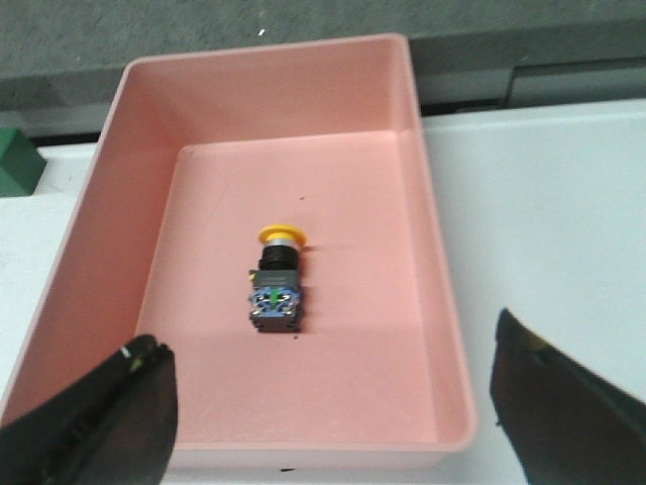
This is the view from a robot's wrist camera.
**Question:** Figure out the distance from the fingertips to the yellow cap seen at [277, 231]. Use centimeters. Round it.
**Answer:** 27

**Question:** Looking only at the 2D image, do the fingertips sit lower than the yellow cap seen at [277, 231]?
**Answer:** yes

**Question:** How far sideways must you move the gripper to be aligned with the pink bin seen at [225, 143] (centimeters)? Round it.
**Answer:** left: 10

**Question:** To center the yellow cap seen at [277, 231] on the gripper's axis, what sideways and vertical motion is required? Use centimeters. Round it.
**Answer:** left: 4, then down: 6

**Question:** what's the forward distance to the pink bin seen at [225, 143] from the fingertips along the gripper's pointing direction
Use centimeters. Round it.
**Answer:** 39

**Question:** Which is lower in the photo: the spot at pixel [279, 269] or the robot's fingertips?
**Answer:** the robot's fingertips

